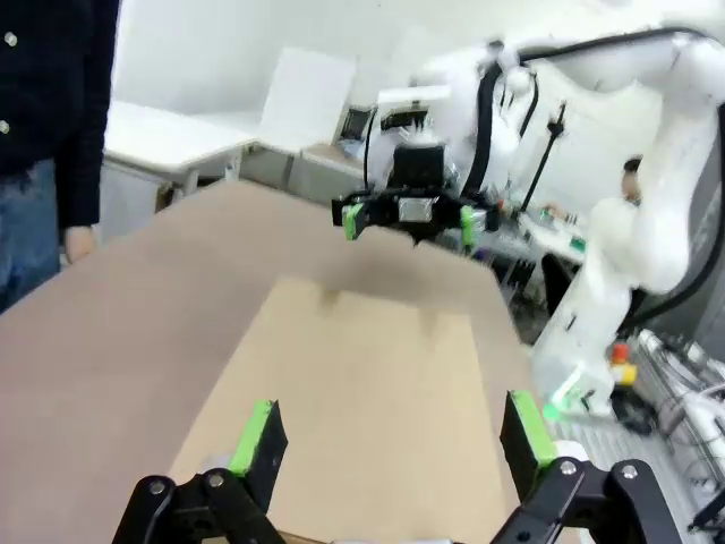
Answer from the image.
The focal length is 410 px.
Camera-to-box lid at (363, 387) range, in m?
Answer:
0.273m
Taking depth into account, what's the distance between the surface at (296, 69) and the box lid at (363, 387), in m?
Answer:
1.927m
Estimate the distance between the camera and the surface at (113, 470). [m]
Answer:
0.228m
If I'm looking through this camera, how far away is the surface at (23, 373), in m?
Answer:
0.255m
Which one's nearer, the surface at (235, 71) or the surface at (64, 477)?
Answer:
the surface at (64, 477)
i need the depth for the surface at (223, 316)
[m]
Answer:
0.424m
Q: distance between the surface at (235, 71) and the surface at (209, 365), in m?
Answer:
2.531m
